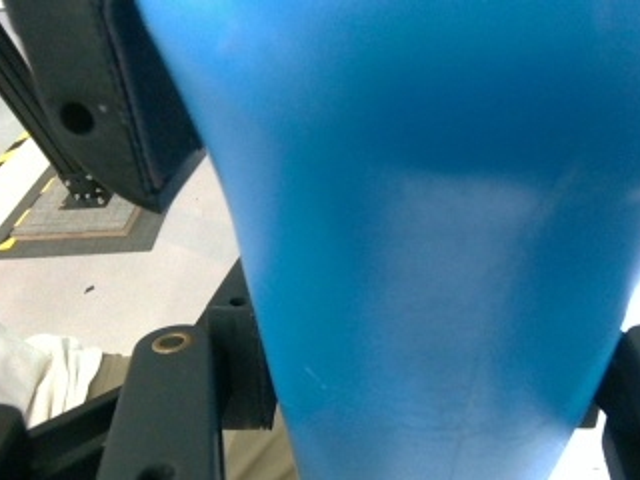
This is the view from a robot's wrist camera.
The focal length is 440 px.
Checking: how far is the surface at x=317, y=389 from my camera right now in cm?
6.6cm.

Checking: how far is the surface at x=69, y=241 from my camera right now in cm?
145.9cm.

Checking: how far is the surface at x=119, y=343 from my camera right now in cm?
114.3cm.

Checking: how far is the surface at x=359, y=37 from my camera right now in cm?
3.4cm.

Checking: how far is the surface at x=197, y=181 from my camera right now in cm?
159.6cm.

